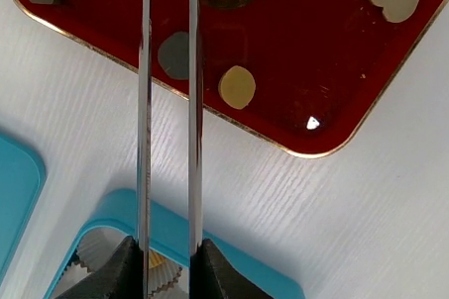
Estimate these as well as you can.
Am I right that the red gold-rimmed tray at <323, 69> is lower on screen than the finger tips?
no
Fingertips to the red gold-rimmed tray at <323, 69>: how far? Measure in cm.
17.0
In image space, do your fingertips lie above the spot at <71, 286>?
yes
